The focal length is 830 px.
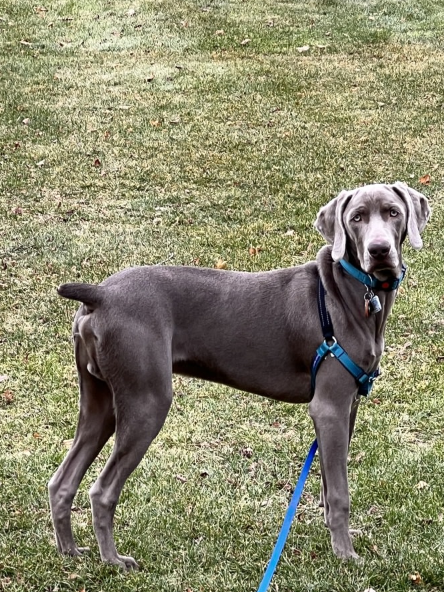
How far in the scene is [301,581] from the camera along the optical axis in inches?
165

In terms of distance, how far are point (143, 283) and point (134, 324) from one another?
0.25 m

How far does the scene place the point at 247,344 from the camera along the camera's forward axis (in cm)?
437

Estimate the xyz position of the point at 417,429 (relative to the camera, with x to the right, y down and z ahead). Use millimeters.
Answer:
(1365, 928, 5787)

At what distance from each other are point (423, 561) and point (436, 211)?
18.9 ft

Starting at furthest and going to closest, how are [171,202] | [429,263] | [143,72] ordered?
[143,72]
[171,202]
[429,263]

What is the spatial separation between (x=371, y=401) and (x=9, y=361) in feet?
9.61

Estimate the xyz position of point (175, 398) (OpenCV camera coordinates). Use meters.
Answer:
(-0.36, 0.78, 6.31)

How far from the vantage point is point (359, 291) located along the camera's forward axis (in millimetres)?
4342

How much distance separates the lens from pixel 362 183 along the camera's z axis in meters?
10.2

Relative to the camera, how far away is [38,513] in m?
4.82

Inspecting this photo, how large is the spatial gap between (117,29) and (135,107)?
4002 mm

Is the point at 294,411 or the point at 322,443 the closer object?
the point at 322,443

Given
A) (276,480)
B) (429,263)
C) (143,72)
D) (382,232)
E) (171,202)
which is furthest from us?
(143,72)

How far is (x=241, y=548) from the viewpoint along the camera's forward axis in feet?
14.9

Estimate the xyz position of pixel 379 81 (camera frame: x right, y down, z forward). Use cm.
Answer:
(253, -346, 1342)

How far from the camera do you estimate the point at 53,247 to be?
889cm

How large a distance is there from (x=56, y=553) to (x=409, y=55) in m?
12.2

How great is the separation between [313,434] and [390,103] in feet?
26.7

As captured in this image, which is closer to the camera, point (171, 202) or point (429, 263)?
point (429, 263)

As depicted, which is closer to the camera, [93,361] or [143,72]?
[93,361]

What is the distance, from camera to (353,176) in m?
10.3

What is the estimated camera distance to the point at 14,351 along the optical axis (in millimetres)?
6941
